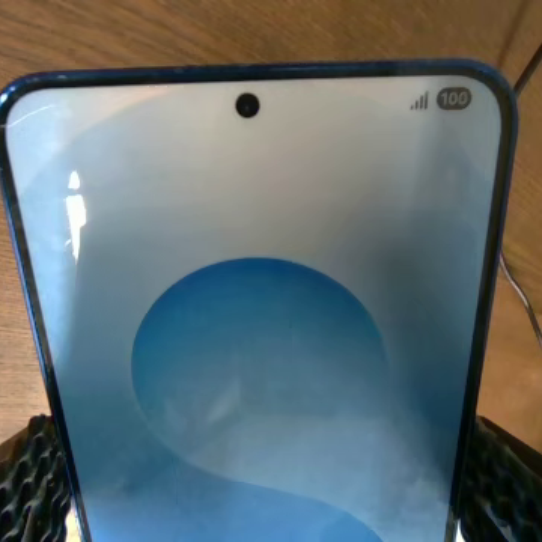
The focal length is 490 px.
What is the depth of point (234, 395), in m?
0.09
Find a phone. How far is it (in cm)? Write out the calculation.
Location: (256, 205)
Edges: (29, 308), (491, 299)
Size in the image = √((491 − 29)² + (308 − 299)²) = 462 px
Physical size ≈ 7.7 cm
Depth = focal length × physical size ÷ size in the image = 490 × 7.7 ÷ 462 = 8.2 cm
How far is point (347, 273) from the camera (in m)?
0.08
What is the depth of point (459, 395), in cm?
8.6
